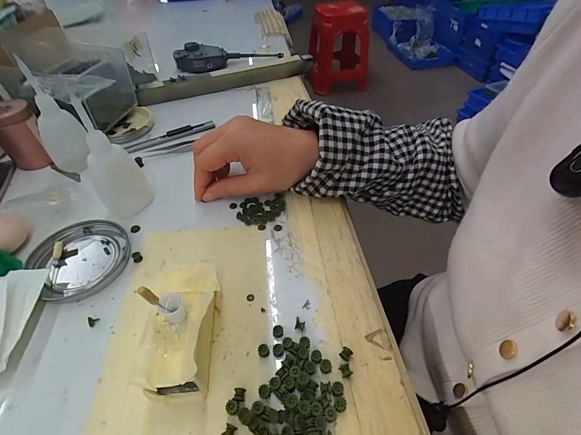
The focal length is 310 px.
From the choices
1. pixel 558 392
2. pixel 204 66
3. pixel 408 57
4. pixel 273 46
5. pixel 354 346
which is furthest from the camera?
pixel 408 57

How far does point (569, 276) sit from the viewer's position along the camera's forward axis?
15.9 cm

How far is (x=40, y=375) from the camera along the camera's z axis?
203mm

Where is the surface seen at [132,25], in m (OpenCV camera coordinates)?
(-0.481, -0.584, 0.935)

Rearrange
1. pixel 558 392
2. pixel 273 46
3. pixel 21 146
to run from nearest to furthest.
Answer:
pixel 558 392
pixel 21 146
pixel 273 46

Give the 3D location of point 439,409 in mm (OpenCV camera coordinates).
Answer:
(117, 151, 242)

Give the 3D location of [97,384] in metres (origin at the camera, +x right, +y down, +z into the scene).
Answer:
(-0.125, 0.108, 0.200)

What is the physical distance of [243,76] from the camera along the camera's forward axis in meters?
0.481

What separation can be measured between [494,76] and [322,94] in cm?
108.3

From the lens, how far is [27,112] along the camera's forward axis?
0.326m

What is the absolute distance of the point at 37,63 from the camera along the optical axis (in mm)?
506

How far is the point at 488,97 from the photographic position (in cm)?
177.0

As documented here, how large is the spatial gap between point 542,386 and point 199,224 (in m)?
0.268

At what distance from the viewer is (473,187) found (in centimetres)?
32.1

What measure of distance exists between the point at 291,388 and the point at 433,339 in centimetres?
16.1

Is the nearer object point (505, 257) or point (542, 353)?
point (542, 353)

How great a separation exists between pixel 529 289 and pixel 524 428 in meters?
0.074

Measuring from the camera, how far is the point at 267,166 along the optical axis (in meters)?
0.274

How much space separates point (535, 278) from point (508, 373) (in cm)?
5.6

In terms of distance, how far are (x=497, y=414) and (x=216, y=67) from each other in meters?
0.573

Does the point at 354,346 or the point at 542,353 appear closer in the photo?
the point at 542,353

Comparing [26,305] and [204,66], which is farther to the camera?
[204,66]

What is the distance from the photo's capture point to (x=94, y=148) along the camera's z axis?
0.848 feet
